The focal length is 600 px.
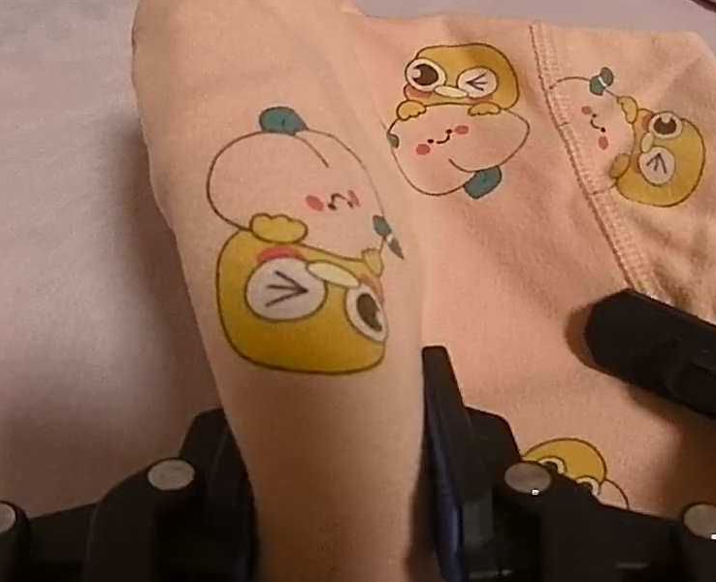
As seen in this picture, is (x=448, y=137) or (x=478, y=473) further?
(x=448, y=137)

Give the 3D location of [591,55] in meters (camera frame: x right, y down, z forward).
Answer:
(0.066, -0.064, 0.149)

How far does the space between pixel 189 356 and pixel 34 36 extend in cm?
17.8

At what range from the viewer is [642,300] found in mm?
120

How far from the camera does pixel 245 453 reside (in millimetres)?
85

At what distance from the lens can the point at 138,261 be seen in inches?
7.92

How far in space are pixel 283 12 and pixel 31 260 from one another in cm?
12.7

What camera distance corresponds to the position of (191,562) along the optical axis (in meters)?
0.07

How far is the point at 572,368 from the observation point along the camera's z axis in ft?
0.43

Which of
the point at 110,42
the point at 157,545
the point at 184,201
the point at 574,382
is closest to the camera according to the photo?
the point at 157,545

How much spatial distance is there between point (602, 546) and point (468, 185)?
0.327 feet

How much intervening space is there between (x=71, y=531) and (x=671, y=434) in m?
0.12

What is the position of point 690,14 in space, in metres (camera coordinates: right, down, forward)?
(0.344, -0.272, 0.492)

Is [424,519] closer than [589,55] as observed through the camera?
Yes

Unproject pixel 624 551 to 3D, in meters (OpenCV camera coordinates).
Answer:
(0.036, 0.037, 0.071)

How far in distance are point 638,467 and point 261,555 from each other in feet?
0.28

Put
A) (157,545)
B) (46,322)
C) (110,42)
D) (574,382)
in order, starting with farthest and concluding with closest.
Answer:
(110,42), (46,322), (574,382), (157,545)

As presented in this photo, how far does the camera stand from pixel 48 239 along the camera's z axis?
7.54 inches

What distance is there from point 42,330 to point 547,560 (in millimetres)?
170

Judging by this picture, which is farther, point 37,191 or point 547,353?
point 37,191

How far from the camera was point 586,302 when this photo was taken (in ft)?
0.44

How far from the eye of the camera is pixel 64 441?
0.539 feet

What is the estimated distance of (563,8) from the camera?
0.39 meters
